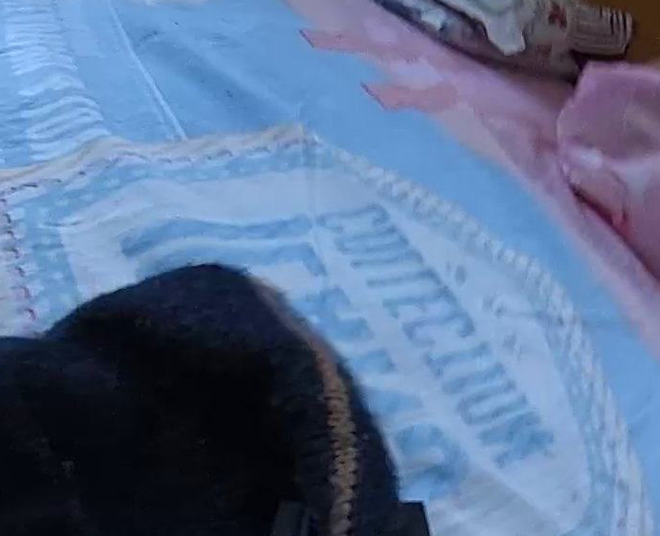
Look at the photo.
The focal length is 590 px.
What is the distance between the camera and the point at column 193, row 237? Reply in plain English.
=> The point at column 193, row 237 lies at roughly 280 millimetres from the camera.
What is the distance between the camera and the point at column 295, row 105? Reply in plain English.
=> The point at column 295, row 105 lies at roughly 429 millimetres from the camera.
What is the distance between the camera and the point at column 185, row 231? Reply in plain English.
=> The point at column 185, row 231 lies at roughly 280 millimetres from the camera.
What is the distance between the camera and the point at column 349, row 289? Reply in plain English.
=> The point at column 349, row 289 lies at roughly 291 millimetres from the camera.
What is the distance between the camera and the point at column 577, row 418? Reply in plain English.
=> The point at column 577, row 418 lies at roughly 287 millimetres from the camera.
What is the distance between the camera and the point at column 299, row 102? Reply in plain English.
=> The point at column 299, row 102 lies at roughly 438 millimetres from the camera.
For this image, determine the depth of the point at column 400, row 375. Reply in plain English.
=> Relative to the camera, the point at column 400, row 375 sits at a depth of 259 millimetres.
